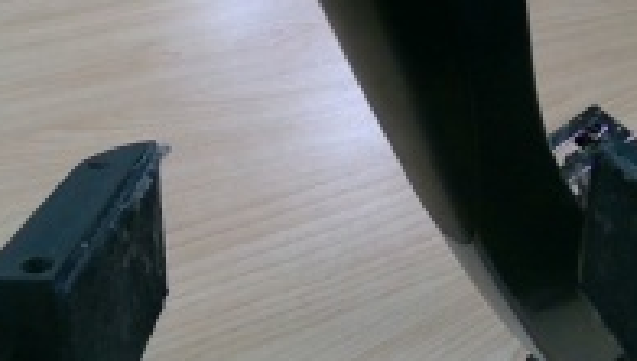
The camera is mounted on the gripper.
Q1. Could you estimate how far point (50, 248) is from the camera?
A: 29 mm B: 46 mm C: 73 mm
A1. C

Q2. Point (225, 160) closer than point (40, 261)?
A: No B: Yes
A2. A

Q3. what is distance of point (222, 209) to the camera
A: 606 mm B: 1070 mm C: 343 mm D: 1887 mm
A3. C

